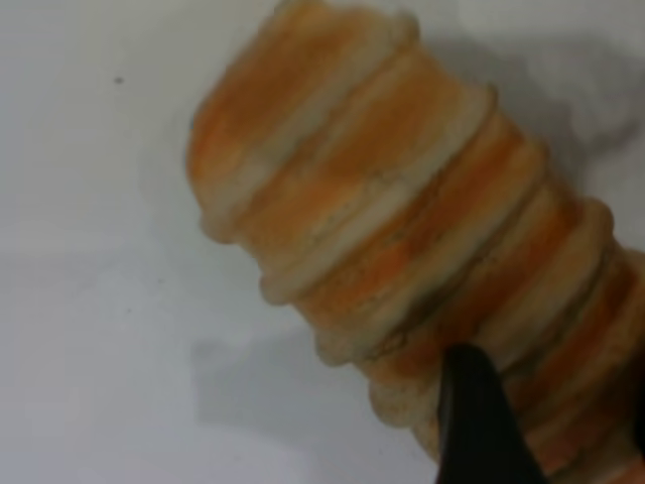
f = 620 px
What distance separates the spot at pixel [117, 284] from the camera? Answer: 170 mm
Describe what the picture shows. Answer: A long, ridged, orange-brown and cream item that looks like a bread roll or pastry lies diagonally on a pale surface, with a dark gripper finger at the bottom edge.
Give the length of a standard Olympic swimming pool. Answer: 50 metres
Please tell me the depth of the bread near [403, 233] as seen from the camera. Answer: 118 mm
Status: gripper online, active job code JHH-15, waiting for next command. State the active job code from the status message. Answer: The active job code is JHH-15.
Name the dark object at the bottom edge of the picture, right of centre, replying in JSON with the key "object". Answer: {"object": "gripper finger"}
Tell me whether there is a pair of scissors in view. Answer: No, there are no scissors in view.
